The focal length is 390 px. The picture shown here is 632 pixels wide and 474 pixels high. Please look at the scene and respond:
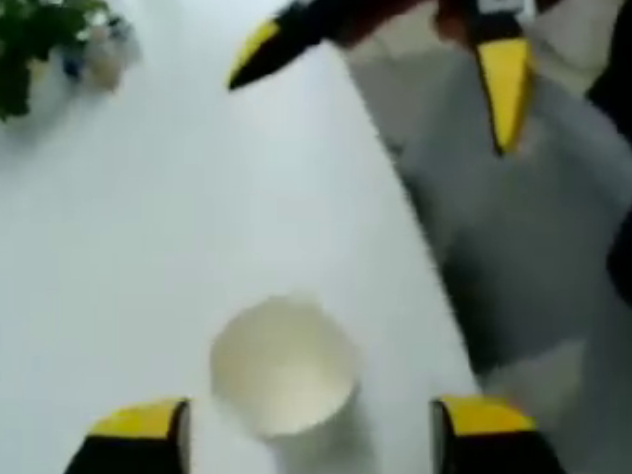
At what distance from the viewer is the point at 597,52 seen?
1885 millimetres

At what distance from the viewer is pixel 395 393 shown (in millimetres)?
270

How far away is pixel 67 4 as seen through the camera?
50.6 cm

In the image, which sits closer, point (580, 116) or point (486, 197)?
point (580, 116)

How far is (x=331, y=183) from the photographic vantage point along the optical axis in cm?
40.9

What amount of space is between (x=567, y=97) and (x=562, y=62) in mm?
2639

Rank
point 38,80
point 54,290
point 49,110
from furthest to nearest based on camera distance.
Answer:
point 49,110, point 38,80, point 54,290

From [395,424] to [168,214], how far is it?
1.017 feet

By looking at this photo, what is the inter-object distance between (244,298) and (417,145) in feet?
0.746

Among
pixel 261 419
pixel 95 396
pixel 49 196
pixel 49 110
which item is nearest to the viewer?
pixel 261 419

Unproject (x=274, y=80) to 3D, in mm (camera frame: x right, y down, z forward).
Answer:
(-62, -235, 563)

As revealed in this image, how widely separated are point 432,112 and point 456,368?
0.241 meters

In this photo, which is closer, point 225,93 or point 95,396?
point 95,396

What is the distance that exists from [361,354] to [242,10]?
2.767ft

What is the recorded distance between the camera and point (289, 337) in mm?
190

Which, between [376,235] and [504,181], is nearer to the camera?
[504,181]

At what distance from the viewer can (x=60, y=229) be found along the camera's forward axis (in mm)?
422

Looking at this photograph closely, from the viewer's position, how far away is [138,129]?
53.5 centimetres

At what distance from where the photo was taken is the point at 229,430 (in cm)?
26.4

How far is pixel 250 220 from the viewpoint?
0.391 meters

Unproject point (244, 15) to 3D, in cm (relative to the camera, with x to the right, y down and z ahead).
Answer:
(-15.8, -49.9, 78.6)

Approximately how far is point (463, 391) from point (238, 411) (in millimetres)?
176

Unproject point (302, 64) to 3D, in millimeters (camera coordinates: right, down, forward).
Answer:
(-20, -273, 586)
